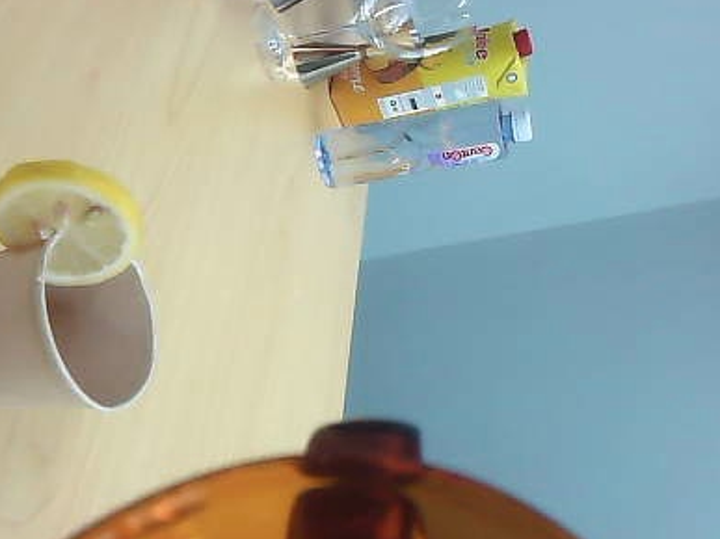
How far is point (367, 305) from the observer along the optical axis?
2693 mm

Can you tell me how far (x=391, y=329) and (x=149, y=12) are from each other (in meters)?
1.98

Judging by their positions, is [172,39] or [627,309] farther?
[627,309]

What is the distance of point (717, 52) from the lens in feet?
7.24

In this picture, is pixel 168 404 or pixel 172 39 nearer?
pixel 168 404

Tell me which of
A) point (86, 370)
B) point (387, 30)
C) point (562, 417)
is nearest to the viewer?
point (86, 370)

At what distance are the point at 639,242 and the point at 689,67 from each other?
55.3cm

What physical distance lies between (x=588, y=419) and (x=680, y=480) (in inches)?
11.19

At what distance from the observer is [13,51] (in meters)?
0.49

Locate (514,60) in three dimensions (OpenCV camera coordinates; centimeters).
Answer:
(18.0, -24.3, 99.2)

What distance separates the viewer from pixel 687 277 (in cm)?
240.0

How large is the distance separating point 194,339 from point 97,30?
0.690 feet

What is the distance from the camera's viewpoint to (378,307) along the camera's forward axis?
8.757 ft

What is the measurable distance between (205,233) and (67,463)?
24.3 centimetres

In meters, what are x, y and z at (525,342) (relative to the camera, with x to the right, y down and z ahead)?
(0.475, 0.210, 2.388)

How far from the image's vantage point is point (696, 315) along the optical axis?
2288 mm

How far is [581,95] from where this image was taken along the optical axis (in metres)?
2.33

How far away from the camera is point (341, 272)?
96.2 centimetres

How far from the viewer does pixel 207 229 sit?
66.4 centimetres

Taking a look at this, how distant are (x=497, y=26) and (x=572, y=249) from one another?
168.2 cm

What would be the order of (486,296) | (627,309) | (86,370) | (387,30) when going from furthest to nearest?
(486,296)
(627,309)
(387,30)
(86,370)

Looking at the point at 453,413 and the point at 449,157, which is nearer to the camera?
the point at 449,157

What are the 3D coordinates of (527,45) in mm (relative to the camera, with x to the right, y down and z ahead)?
(199, -265, 1011)
